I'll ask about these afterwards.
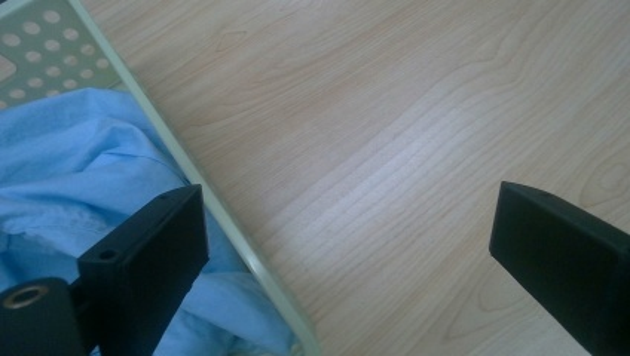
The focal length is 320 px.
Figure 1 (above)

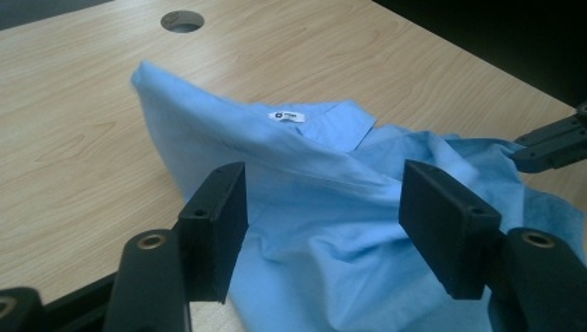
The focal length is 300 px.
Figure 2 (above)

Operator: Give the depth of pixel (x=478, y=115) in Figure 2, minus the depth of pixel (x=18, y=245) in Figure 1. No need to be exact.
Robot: 6 inches.
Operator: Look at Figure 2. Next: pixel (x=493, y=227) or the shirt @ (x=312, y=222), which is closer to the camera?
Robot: Pixel (x=493, y=227).
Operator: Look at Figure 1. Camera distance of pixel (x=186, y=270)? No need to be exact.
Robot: Roughly 3 inches.
